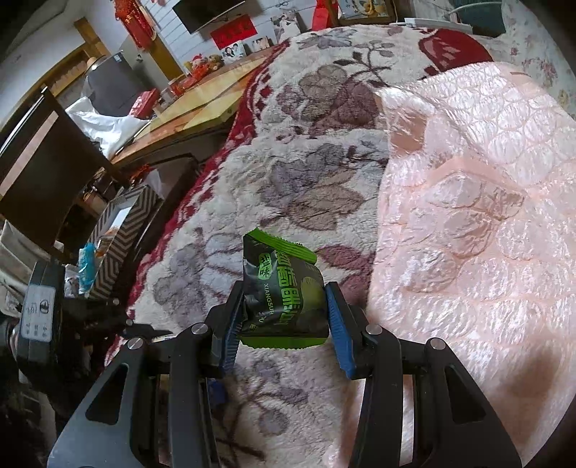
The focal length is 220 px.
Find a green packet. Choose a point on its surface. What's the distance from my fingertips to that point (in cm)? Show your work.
Where the fingertips would meet: pixel (287, 297), depth ≈ 12.9 cm
Green packet: pixel (284, 299), depth ≈ 9.2 cm
Forward = object depth - fingertip depth = 9.2 - 12.9 = -3.7 cm
Right of the fingertips ≈ -0.1 cm
Down from the fingertips ≈ -0.9 cm
Straight-line distance = √(forward² + right² + down²) = √((-3.7)² + (-0.1)² + (-0.9)²) = 3.8 cm
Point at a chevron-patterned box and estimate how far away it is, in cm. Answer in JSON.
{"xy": [121, 212], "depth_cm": 44.6}
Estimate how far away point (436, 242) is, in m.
0.107
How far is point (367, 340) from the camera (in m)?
0.071
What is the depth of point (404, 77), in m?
0.220
